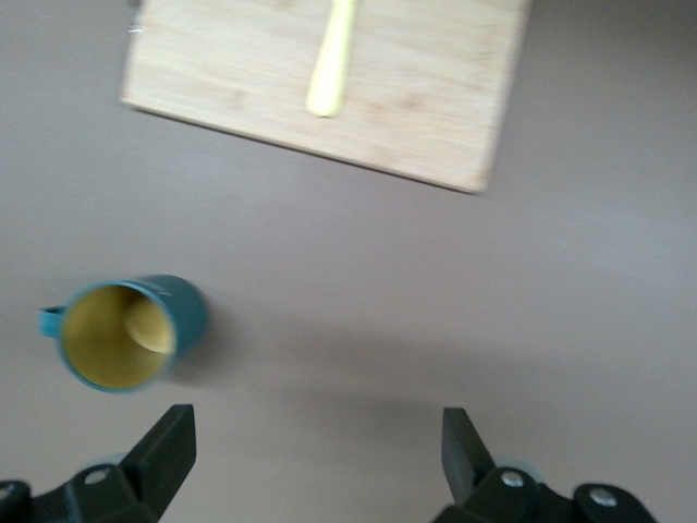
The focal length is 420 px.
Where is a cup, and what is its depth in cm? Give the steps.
Pixel: (122, 332)
Opposite edges: (64, 361), (200, 295)
Apparent span = √((200 − 64)² + (361 − 295)²) = 151 px
Real span ≈ 12.3 cm
Distance from the camera = focal length × real span ÷ apparent span = 420 × 12.3 ÷ 151 = 34.2 cm
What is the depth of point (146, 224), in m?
0.395
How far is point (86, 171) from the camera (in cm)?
38.9
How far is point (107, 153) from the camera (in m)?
0.390
